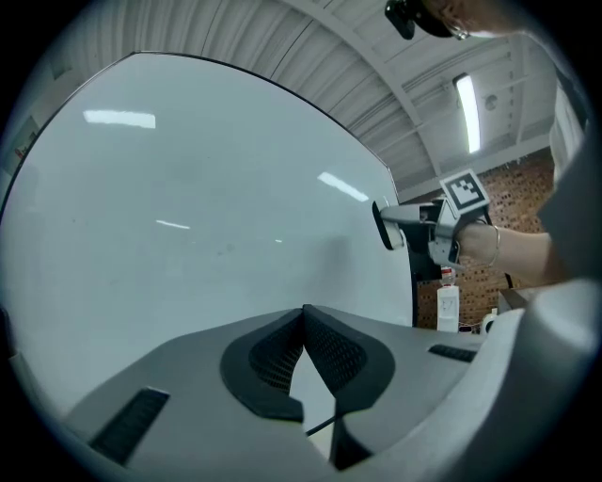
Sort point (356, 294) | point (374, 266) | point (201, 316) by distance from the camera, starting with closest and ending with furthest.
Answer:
point (201, 316), point (356, 294), point (374, 266)

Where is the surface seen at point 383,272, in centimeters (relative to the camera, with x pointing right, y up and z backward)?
(22.9, -8.8, -36.1)

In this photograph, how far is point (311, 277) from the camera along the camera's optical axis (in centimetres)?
22.3

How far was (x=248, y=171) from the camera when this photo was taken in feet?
0.653

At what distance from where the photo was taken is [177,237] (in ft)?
0.429

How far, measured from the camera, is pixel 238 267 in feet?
0.542

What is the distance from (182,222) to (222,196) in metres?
0.061

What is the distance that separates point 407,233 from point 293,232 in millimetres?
221

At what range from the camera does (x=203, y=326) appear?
127mm

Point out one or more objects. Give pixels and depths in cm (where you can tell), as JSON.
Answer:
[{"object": "whiteboard", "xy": [168, 187]}, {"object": "eraser", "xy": [388, 226], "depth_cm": 24.7}]

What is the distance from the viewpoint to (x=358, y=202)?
35.9 centimetres

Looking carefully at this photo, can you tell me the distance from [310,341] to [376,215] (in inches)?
10.37

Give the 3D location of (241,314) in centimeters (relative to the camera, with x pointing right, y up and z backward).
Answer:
(-7.3, -9.0, -15.4)

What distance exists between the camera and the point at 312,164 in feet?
0.947

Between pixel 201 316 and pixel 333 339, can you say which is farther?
pixel 201 316

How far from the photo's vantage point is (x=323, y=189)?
11.29 inches

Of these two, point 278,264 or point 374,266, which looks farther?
point 374,266

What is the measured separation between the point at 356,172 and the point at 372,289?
13.36 inches
